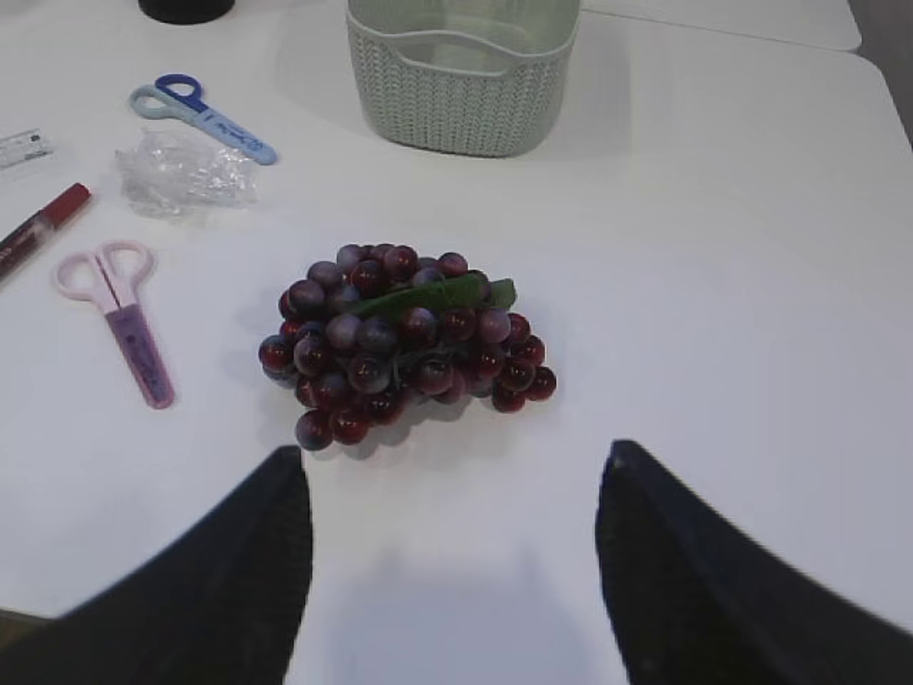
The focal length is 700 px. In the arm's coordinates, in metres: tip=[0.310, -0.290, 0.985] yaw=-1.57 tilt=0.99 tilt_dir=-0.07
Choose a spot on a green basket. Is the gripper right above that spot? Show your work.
Green basket: pixel (457, 64)
Where the gripper would land: (392, 645)
Offset right in the image ≈ 0.028 m
Offset up in the image ≈ 0.336 m
Image right, in the arm's axes = (cos(yaw), sin(yaw)) = (cos(-1.57), sin(-1.57)) = (0.001, -1.000)
Image up, in the arm's axes = (-sin(yaw), cos(yaw)) = (1.000, 0.001)
Move = offset right · image right + offset up · image up = 0.028 · (0.001, -1.000) + 0.336 · (1.000, 0.001) = (0.336, -0.028) m
Goal = tip + move = (0.310, -0.290) + (0.336, -0.028) = (0.646, -0.318) m
Distance to move = √(0.336² + (-0.028)²) = 0.337 m
Lined up (within 0.02 m)? 0.337 ≥ 0.02, so no
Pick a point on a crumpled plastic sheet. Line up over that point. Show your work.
Crumpled plastic sheet: pixel (186, 171)
Where the gripper would land: (392, 645)
Offset right in the image ≈ -0.146 m
Offset up in the image ≈ 0.294 m
Image right, in the arm's axes = (cos(yaw), sin(yaw)) = (cos(-1.57), sin(-1.57)) = (0.001, -1.000)
Image up, in the arm's axes = (-sin(yaw), cos(yaw)) = (1.000, 0.001)
Move = offset right · image right + offset up · image up = -0.146 · (0.001, -1.000) + 0.294 · (1.000, 0.001) = (0.294, 0.146) m
Goal = tip + move = (0.310, -0.290) + (0.294, 0.146) = (0.604, -0.144) m
Distance to move = √(0.294² + 0.146²) = 0.328 m
Lined up to begin with (within 0.02 m)? 0.328 ≥ 0.02, so no
